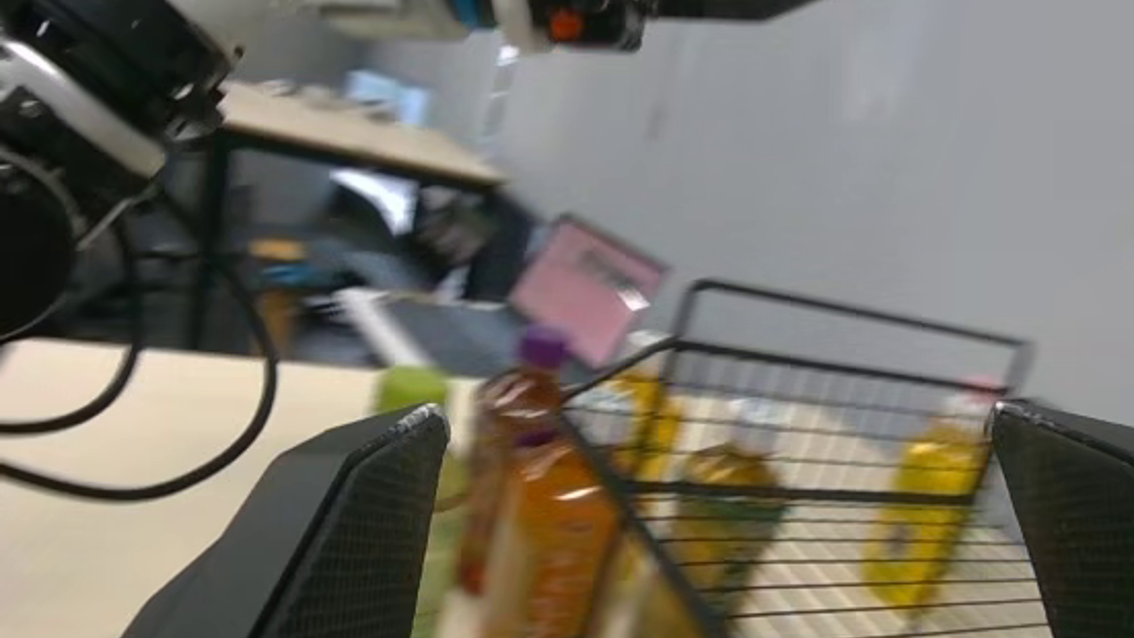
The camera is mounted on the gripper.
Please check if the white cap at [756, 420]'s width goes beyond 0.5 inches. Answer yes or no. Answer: Yes
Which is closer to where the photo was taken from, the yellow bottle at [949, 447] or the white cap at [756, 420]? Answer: The white cap
